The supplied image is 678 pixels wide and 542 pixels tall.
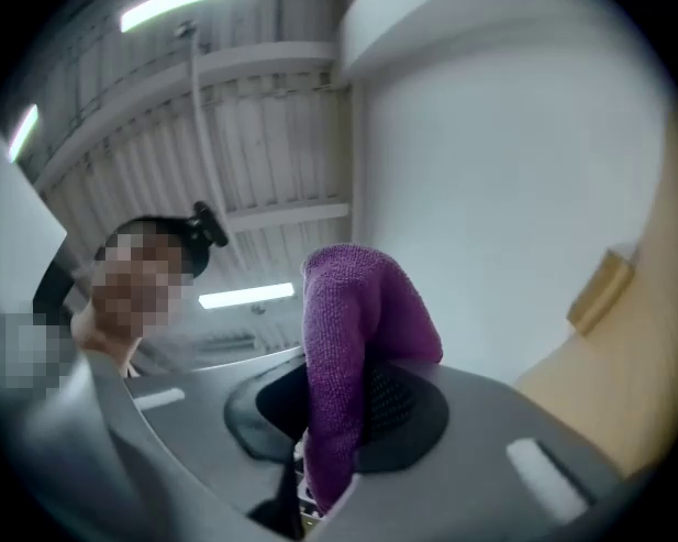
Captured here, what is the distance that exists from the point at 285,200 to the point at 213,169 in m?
0.833

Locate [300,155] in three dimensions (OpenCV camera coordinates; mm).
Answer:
(-399, -1185, 1470)

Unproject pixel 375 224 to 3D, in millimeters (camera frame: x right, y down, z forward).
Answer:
(346, -441, 1527)

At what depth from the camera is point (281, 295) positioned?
6.004 ft

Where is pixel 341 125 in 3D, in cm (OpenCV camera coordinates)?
(2.0, -146.6, 134.5)

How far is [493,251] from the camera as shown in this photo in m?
0.553

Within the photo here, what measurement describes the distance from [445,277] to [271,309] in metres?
2.547

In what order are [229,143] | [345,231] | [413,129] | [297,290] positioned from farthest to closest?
1. [297,290]
2. [345,231]
3. [229,143]
4. [413,129]

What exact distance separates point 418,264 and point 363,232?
2.911 feet

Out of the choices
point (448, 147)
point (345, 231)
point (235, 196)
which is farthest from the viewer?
point (345, 231)

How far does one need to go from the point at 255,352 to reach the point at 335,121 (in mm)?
3974

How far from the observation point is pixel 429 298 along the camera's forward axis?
3.412 feet

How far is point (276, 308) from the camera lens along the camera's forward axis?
8.686ft

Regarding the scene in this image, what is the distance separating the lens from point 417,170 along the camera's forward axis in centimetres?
84.6

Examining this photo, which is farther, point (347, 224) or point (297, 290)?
point (297, 290)

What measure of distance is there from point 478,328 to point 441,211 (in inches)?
25.53

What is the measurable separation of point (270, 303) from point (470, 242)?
2.797 meters

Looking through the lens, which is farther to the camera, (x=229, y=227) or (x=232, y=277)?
(x=232, y=277)

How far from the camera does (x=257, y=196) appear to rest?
1602mm

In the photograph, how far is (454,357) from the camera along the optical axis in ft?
2.856

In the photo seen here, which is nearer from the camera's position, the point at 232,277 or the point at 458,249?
the point at 458,249

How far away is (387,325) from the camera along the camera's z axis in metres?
0.089

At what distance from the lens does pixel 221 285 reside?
2172mm
